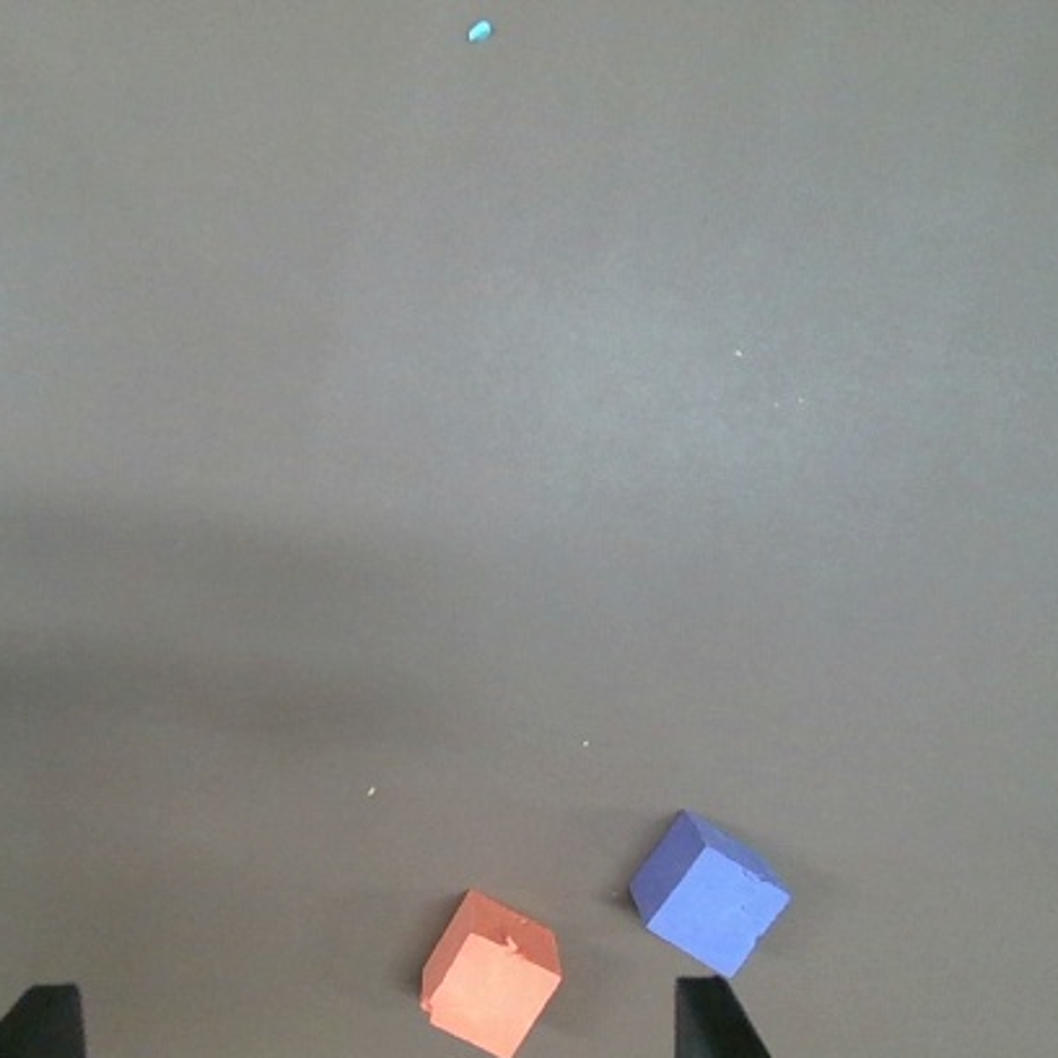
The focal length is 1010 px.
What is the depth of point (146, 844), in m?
0.614
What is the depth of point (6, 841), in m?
0.615
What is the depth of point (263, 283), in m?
0.554
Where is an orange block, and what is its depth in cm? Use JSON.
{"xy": [491, 973], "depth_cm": 56.3}
